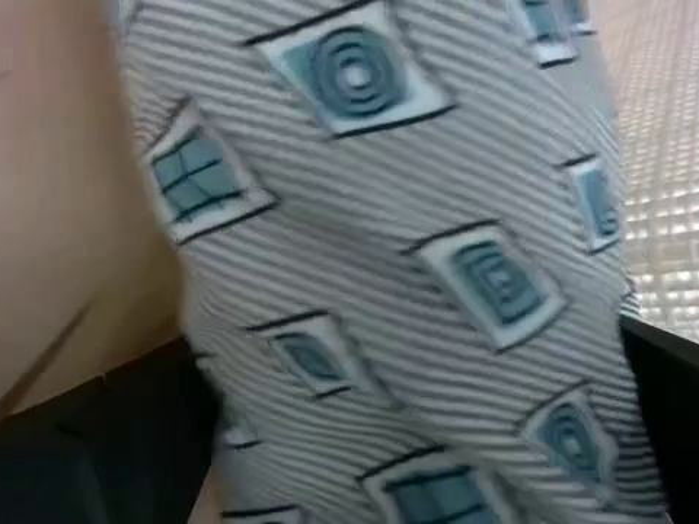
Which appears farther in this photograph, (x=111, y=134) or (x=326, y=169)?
(x=111, y=134)

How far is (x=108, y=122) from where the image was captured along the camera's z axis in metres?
0.100

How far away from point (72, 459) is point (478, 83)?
6.7cm

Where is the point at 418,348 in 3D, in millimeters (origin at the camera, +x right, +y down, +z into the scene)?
(9, 12, 64)

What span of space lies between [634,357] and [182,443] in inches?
3.31

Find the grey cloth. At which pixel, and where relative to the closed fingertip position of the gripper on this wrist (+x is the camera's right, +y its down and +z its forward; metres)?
[356, 393], offset (-0.018, 0.000, -0.042)

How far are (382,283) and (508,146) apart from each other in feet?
0.081

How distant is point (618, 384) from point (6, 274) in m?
0.104

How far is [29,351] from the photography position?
0.087m

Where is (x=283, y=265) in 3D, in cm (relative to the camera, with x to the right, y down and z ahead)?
(-0.9, 0.0, 6.4)

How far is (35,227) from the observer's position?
90 mm

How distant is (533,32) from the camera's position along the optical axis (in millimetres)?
61

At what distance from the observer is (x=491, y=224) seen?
0.202 ft

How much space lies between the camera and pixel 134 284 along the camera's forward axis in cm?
10.0

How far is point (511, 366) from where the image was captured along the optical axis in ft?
0.210

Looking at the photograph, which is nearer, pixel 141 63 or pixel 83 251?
pixel 141 63

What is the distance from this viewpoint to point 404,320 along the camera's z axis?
63 mm
